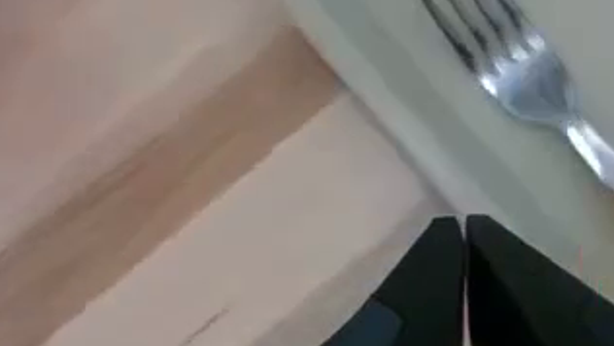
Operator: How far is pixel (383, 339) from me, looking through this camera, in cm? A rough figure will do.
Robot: 7cm.
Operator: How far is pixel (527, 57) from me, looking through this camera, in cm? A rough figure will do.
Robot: 19cm.
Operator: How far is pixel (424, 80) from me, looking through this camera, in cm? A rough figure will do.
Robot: 20cm.
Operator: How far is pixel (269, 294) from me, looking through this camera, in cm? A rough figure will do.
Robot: 20cm.
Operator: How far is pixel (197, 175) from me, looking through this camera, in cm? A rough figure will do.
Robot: 21cm.
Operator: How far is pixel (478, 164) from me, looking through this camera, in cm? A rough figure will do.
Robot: 18cm.
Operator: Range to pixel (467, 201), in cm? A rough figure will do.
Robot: 18cm.
